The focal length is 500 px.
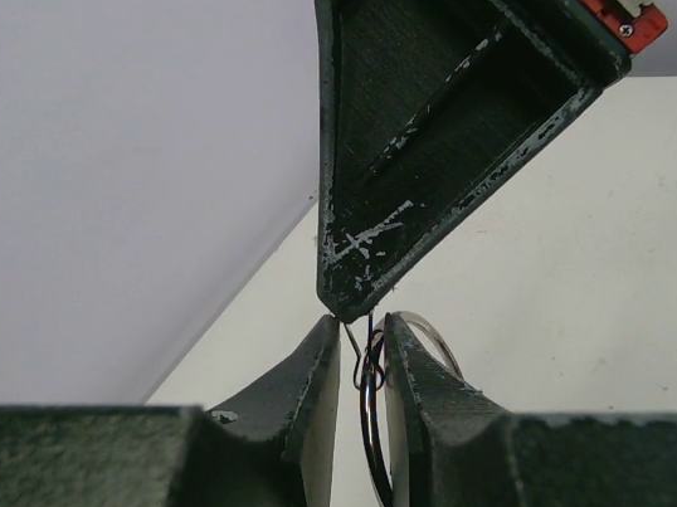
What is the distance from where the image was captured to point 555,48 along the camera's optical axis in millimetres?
99

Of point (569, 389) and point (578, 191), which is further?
point (578, 191)

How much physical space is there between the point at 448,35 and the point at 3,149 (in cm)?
54.8

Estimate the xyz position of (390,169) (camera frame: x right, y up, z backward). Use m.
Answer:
(0.013, 0.021, -0.121)

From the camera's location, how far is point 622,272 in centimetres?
44.7

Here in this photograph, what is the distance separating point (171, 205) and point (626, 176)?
1.780 ft

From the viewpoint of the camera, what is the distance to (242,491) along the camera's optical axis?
0.152 ft

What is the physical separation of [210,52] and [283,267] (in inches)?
11.57

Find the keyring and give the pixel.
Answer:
(371, 437)

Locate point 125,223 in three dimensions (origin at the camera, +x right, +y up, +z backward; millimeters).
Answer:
(-260, 37, -614)

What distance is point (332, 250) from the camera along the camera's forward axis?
0.422ft

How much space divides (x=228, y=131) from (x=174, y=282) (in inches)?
8.52

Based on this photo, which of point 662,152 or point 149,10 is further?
point 149,10

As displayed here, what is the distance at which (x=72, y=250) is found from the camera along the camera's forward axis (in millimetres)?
581

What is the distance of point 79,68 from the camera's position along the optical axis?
1.792ft

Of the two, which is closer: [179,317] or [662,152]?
[662,152]

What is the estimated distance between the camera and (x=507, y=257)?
0.522 m

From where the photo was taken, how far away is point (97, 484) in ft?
0.105
